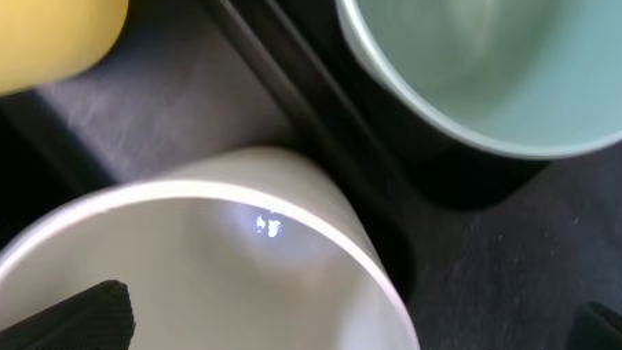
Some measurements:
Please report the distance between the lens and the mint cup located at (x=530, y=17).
13.5 cm.
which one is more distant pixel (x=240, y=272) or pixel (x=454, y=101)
Pixel (x=240, y=272).
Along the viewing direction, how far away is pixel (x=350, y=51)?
15.3 cm.
